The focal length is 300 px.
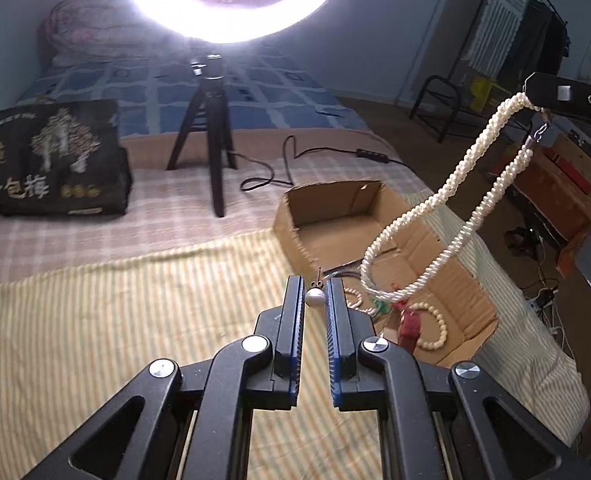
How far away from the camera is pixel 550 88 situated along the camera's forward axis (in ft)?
0.314

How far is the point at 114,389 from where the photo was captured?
209 millimetres

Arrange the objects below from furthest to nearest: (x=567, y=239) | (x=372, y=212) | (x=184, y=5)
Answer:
(x=567, y=239)
(x=372, y=212)
(x=184, y=5)

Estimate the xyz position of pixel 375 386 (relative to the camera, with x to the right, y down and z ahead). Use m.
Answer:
(0.021, 0.040, 0.073)

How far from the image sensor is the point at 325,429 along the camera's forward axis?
0.233 metres

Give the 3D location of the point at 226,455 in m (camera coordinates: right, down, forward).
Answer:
(-0.014, 0.044, 0.048)

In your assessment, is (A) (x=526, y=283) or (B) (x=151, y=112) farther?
(A) (x=526, y=283)

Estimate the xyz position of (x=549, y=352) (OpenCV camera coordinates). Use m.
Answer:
(0.406, 0.199, 0.332)

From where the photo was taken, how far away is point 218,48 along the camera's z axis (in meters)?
0.289

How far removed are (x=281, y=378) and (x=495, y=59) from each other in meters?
2.377

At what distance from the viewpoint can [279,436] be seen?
22.2 cm

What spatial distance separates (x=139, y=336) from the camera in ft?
0.826

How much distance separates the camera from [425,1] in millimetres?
1417

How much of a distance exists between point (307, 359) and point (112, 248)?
25.0 cm

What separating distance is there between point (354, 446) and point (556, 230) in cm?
166.0

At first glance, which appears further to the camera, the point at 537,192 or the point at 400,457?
the point at 537,192

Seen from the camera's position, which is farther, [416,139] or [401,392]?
[416,139]

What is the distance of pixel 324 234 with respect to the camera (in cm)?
39.6

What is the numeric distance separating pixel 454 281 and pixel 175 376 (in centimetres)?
35.4

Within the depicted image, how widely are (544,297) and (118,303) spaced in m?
1.226

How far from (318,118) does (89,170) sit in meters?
0.574

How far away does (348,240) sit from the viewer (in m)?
0.398

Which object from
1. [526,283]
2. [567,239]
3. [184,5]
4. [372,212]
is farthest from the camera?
[567,239]
